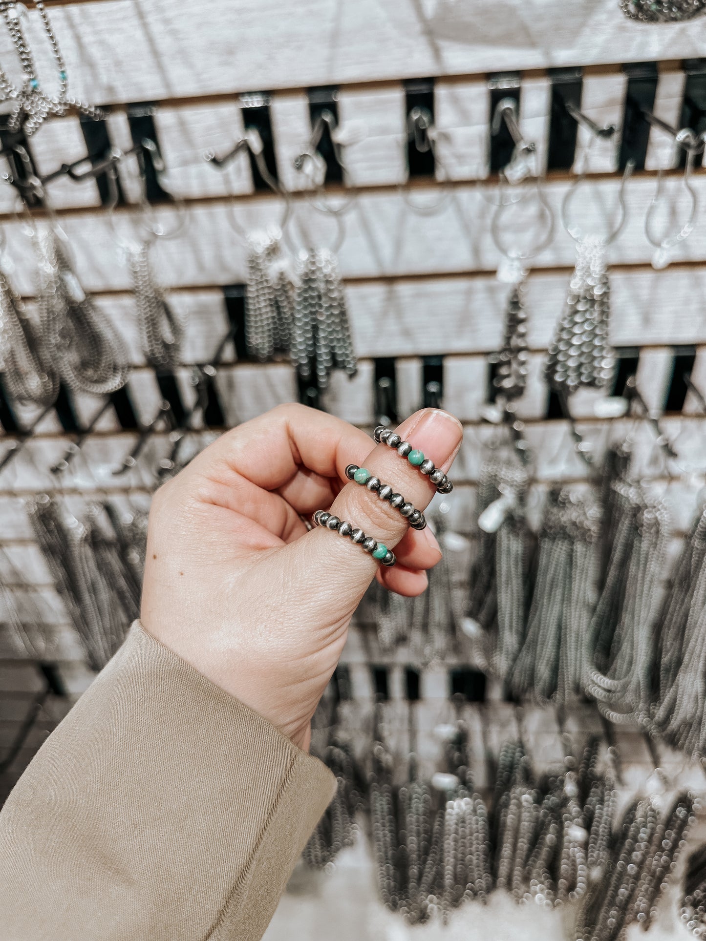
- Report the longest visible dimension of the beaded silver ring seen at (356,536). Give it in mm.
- About 23 mm.
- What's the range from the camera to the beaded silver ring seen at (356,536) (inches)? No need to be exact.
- About 7 in.
